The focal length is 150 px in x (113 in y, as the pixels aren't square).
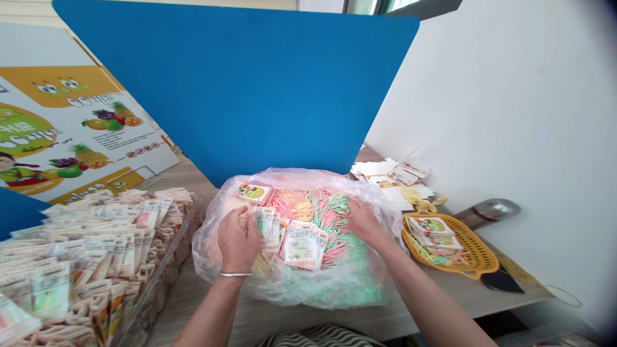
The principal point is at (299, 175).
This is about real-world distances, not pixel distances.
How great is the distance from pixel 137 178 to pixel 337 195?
0.898m

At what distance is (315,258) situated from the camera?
31.9 centimetres

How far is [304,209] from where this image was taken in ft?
1.403

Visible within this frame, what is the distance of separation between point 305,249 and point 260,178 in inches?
9.99

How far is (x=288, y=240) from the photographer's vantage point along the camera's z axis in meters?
0.344

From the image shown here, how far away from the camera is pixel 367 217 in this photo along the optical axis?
35.5cm

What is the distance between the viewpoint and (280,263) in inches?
12.61

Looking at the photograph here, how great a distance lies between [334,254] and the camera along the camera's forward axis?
1.134ft

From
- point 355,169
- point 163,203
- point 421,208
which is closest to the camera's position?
point 163,203

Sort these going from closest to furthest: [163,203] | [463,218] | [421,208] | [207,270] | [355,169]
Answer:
[207,270]
[163,203]
[463,218]
[421,208]
[355,169]

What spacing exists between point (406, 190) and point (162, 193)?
86.7cm

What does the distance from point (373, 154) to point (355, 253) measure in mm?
798

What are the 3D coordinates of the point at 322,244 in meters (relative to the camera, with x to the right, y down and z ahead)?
(0.052, 0.207, 0.349)

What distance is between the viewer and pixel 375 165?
0.752 meters

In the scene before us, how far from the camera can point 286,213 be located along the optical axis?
1.336 ft

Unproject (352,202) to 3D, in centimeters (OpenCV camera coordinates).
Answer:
(14.0, 9.4, 40.7)

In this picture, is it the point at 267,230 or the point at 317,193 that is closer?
the point at 267,230

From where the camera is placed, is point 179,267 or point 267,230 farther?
point 179,267

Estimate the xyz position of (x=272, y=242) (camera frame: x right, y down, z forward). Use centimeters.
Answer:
(-6.0, 19.7, 33.9)

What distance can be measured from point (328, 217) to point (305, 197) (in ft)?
0.335

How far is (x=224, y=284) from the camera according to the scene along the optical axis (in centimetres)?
24.6

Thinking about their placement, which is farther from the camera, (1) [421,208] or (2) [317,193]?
(1) [421,208]

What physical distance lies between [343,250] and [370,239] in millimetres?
73
